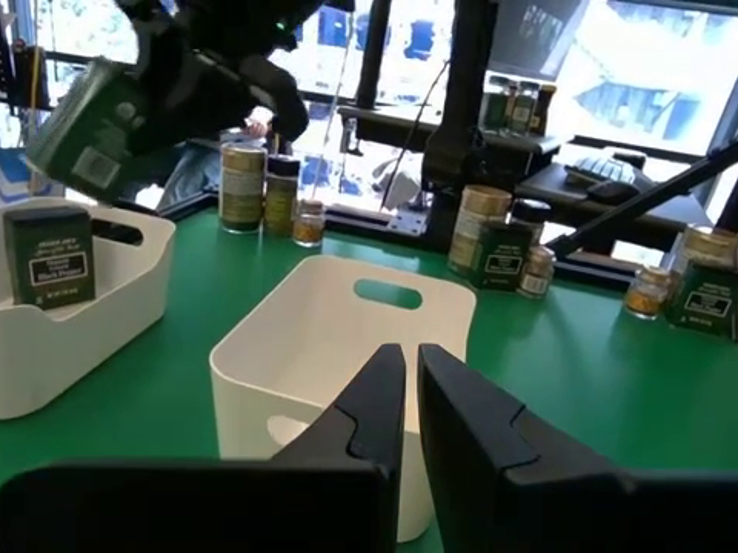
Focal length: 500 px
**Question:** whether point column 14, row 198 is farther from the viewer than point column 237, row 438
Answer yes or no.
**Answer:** Yes.

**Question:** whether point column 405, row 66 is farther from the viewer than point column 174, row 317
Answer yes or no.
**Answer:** Yes.

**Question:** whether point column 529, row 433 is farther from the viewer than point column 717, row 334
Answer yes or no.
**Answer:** No.

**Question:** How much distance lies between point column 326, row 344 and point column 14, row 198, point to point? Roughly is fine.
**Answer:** 298 cm

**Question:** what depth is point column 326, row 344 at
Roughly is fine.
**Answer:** It's about 43 cm away.

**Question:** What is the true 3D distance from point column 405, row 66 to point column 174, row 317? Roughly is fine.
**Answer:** It's about 265 cm.

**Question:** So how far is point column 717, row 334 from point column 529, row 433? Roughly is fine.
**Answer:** Close to 66 cm.

